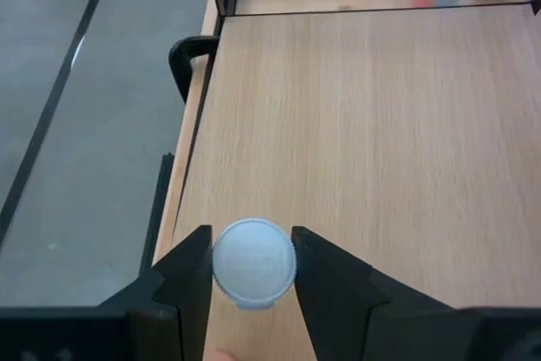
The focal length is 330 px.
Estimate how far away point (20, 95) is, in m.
1.714
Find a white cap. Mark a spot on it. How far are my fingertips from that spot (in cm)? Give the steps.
Where the fingertips would meet: pixel (253, 240), depth ≈ 11.0 cm
White cap: pixel (254, 255), depth ≈ 9.8 cm
Forward = object depth - fingertip depth = 9.8 - 11.0 = -1.2 cm
Right of the fingertips ≈ -0.1 cm
Down from the fingertips ≈ 0.2 cm
Straight-line distance = sqrt(forward^2 + right^2 + down^2) = sqrt((-1.2)^2 + (-0.1)^2 + 0.2^2) = 1.2 cm
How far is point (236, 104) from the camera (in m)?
0.208
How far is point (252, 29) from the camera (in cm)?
23.3
